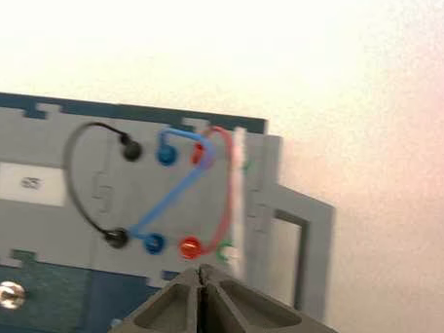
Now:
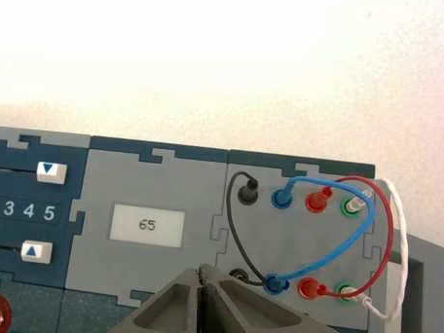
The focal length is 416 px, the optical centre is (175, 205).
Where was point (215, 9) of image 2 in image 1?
out of view
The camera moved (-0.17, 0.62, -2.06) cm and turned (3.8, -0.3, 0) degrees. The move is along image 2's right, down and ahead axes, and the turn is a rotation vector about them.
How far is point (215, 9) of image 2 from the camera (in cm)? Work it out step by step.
Same point in image 1: out of view, so can't triangulate
Depth ~ 41.1 cm
